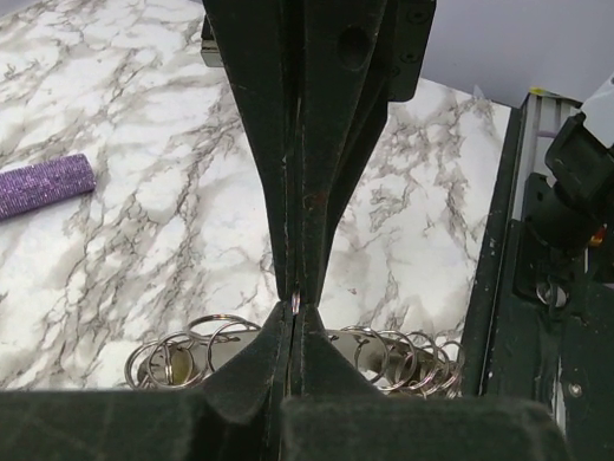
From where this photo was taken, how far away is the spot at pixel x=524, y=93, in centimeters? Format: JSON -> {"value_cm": 71.9}
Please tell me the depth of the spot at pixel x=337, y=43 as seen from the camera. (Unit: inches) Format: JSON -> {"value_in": 4.3}
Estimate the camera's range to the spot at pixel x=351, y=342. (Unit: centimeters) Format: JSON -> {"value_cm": 39.5}
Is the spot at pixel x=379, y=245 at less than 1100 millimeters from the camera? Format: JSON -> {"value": true}
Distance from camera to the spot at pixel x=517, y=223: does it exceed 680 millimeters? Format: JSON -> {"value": false}
